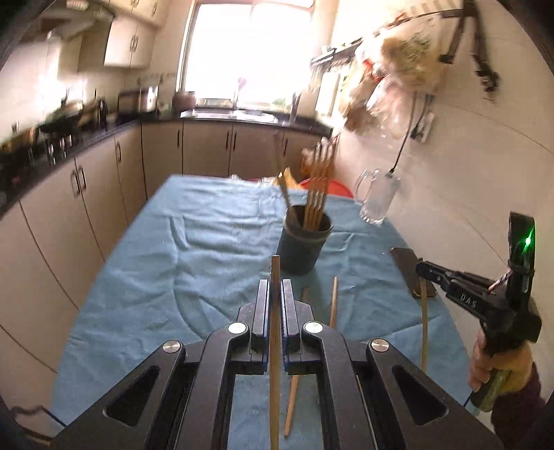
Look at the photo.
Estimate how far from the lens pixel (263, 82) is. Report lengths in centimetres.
About 167 cm

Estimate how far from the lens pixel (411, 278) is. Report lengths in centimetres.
About 41 cm

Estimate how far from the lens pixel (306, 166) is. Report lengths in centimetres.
About 135 cm

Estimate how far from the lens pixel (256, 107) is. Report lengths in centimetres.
About 179 cm

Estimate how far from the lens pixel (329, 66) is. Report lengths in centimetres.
About 133 cm

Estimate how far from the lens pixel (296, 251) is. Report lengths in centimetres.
About 34 cm

